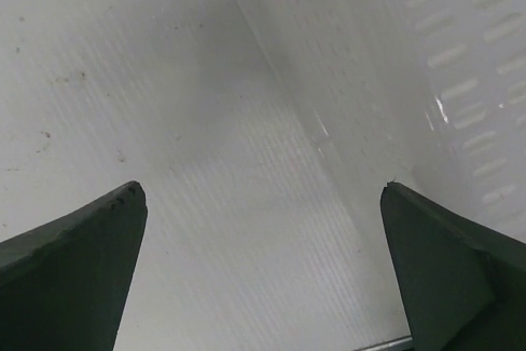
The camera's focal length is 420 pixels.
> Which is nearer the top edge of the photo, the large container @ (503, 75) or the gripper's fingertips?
The large container @ (503, 75).
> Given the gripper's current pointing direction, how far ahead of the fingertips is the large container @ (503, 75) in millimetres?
79 mm.
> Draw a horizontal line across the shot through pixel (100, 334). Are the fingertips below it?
No.
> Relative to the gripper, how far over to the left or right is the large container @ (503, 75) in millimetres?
Right 120 mm.
